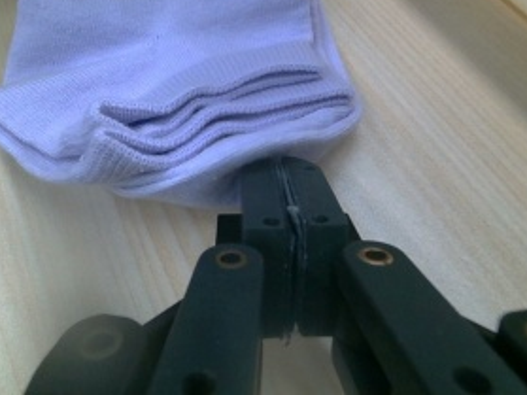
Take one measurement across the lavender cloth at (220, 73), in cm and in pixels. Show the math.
Real span ≈ 9.2 cm
Edges: (6, 73), (344, 73)
Span in the image = 344 − 6 = 338 px
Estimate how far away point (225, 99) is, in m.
0.097
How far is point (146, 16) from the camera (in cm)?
11.4
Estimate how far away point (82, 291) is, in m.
0.111
